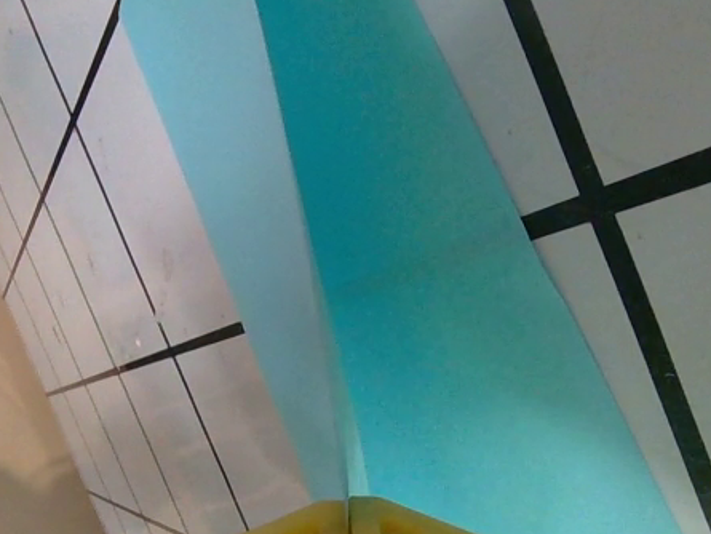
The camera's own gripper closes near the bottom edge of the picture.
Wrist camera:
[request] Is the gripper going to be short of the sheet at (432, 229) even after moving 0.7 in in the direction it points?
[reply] Yes.
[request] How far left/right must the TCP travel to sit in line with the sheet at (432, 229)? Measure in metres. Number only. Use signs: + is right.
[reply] 0.015
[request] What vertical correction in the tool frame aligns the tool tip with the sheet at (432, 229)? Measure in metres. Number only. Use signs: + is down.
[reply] -0.033
